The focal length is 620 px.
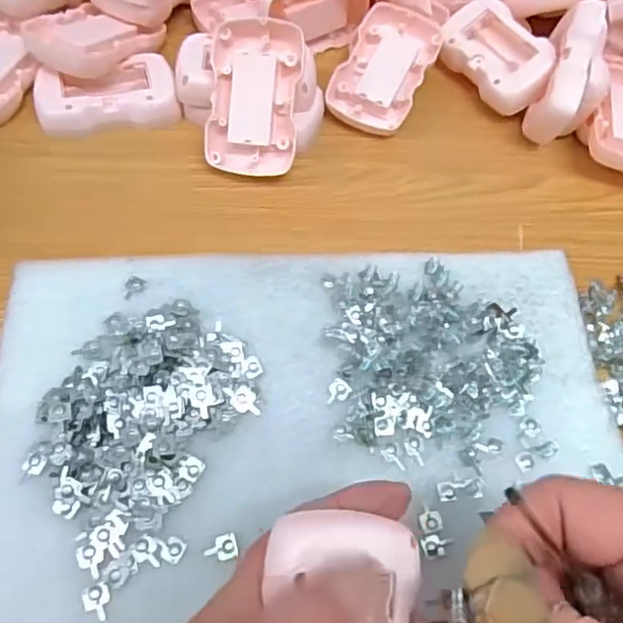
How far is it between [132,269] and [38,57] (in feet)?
0.526

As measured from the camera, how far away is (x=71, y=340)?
0.997ft

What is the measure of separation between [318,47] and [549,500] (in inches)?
14.48

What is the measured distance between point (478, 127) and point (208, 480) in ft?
0.994

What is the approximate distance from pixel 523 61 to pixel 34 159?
1.062 ft

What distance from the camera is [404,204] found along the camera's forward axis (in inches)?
15.81

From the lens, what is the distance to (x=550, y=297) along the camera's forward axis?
0.351 metres

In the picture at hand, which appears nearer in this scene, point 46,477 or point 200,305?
point 46,477

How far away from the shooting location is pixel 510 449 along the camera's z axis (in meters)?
0.303

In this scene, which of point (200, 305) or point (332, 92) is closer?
point (200, 305)

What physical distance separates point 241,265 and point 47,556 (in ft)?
0.550

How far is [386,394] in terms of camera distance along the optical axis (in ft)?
0.996

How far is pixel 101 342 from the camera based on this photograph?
305mm

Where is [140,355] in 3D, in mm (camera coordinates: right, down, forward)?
(-82, 21, 299)

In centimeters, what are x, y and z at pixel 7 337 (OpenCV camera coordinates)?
(-14.8, 1.2, 30.2)

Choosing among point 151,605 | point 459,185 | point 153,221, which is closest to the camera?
point 151,605

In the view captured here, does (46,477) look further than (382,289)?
No

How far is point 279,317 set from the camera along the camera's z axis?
324 mm

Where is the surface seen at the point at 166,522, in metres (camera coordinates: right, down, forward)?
(-0.062, 0.090, 0.267)

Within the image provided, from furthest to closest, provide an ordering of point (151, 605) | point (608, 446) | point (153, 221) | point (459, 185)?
point (459, 185) → point (153, 221) → point (608, 446) → point (151, 605)

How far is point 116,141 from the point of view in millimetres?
379

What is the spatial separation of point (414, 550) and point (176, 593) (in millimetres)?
105

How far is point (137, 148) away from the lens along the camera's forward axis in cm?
38.0
